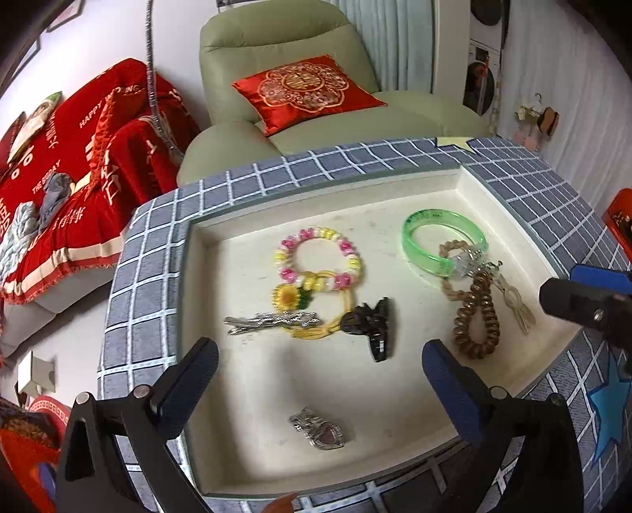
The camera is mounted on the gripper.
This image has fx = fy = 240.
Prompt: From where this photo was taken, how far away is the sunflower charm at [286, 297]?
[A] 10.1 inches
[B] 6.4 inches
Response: B

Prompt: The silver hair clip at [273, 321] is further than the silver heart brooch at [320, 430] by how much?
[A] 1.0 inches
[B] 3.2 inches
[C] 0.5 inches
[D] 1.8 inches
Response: D

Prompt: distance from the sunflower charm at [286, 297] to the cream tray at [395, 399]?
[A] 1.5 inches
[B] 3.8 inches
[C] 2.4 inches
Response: B

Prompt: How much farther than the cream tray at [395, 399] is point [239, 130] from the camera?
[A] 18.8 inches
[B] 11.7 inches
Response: A

